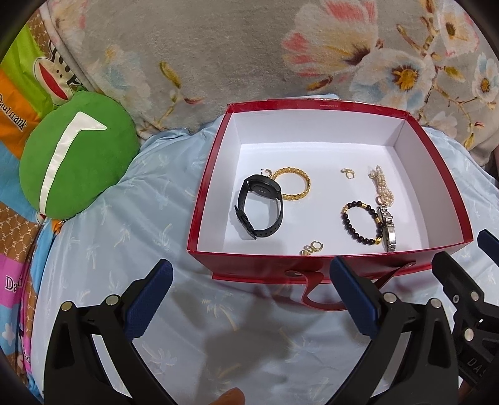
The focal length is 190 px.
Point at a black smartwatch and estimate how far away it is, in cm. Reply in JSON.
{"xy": [260, 184], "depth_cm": 25.0}
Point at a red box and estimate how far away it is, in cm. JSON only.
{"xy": [319, 137], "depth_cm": 31.4}
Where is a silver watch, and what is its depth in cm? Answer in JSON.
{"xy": [389, 228], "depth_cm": 20.5}
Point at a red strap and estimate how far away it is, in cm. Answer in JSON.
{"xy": [314, 277], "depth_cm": 15.3}
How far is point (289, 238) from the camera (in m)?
0.24
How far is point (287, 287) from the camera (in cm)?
20.3
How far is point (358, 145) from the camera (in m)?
0.31
